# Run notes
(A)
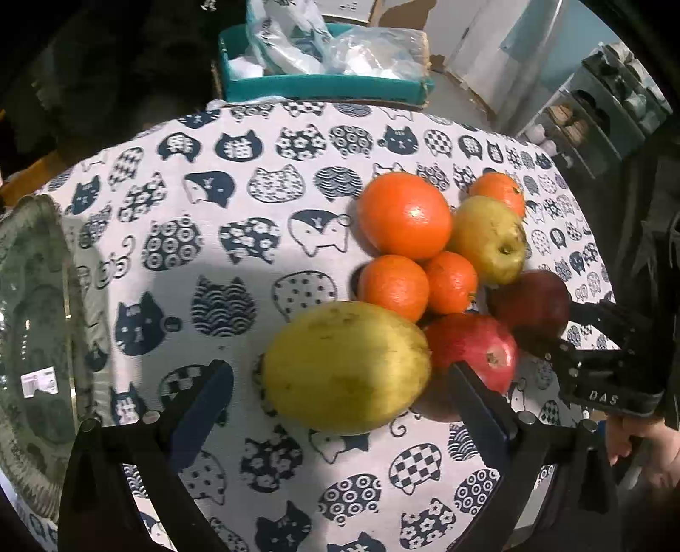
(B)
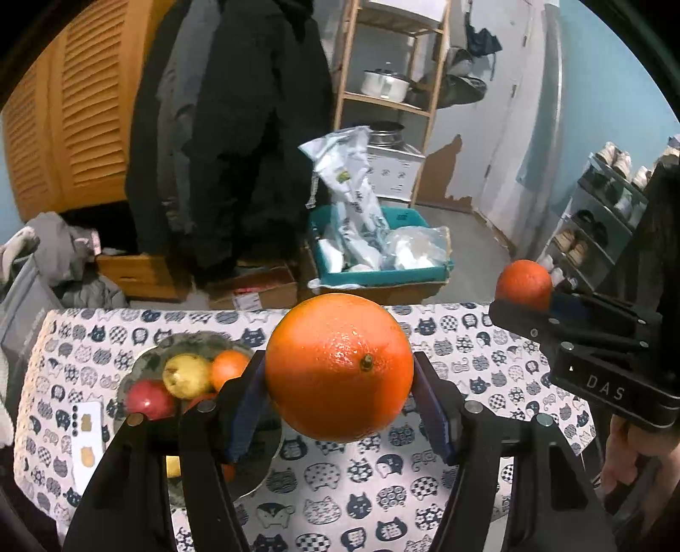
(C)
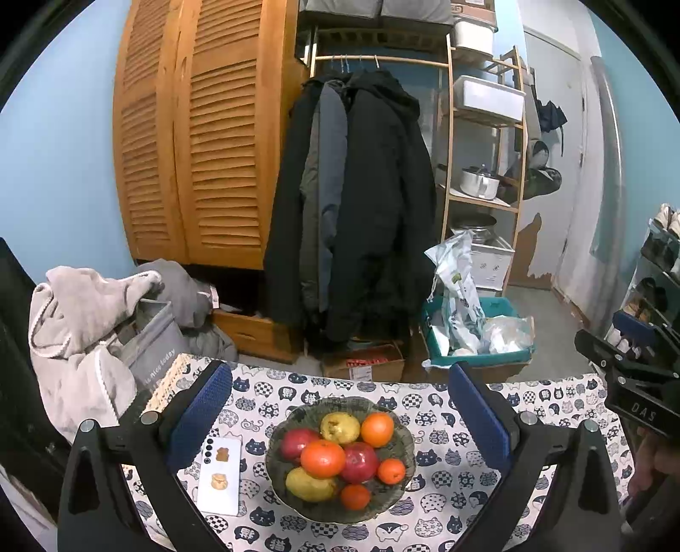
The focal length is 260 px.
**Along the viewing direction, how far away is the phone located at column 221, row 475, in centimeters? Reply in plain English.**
About 33 centimetres from the camera.

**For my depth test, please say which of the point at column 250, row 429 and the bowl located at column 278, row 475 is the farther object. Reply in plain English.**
Looks like the point at column 250, row 429.

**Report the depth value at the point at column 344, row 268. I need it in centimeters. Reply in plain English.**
Approximately 63 centimetres.

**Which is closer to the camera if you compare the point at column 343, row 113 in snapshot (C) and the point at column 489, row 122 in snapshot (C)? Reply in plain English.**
The point at column 343, row 113 in snapshot (C), I think.

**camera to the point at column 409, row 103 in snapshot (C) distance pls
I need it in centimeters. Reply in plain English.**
60 centimetres, roughly.

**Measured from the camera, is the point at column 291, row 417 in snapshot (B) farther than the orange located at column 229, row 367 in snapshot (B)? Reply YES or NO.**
NO

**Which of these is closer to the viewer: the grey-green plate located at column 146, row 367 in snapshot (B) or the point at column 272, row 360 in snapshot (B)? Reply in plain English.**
the point at column 272, row 360 in snapshot (B)

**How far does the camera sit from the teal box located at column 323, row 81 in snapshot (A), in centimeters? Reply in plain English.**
I'd say 28 centimetres.

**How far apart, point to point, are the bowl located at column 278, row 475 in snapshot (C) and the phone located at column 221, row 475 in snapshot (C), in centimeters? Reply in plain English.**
It's about 11 centimetres.

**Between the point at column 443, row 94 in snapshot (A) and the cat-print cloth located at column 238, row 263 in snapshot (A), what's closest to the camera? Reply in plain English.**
The closer one is the cat-print cloth located at column 238, row 263 in snapshot (A).

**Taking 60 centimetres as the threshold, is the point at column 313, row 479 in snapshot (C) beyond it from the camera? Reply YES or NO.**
NO

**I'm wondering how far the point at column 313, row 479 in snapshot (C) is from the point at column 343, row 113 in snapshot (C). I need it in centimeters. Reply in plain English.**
About 77 centimetres, straight-line.

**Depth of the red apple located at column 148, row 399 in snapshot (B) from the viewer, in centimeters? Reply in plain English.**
Roughly 24 centimetres.

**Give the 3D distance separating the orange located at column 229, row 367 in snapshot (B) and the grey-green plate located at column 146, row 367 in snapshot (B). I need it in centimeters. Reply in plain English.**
That's roughly 17 centimetres.

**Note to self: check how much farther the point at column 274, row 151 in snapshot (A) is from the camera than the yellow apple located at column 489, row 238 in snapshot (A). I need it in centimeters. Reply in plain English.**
Looks like 3 centimetres.

